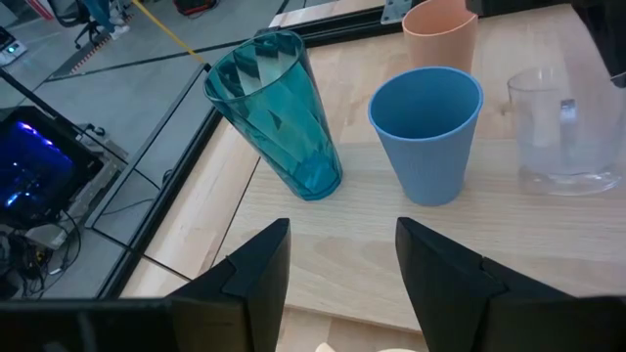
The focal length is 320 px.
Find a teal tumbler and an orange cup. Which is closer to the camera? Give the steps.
Teal tumbler: at (275, 98), depth ≈ 23.6 cm
Orange cup: at (440, 24), depth ≈ 37.8 cm
Compare the depths: 23.6 < 37.8
Closer to the camera: teal tumbler
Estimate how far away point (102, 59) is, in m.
3.93
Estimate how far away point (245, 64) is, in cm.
28.8
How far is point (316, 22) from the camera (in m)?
0.67
